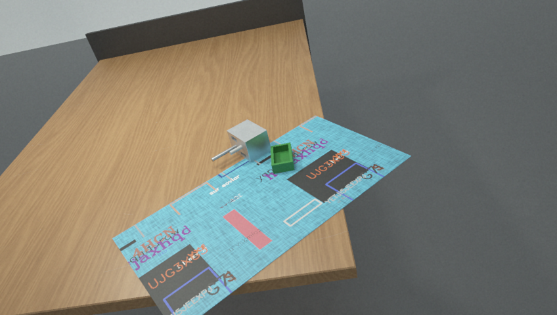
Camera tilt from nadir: 55 deg
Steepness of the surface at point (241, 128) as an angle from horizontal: 0 deg
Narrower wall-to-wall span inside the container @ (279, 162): 1.4in
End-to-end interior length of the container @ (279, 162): 2.5in
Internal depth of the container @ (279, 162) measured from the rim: 0.7in
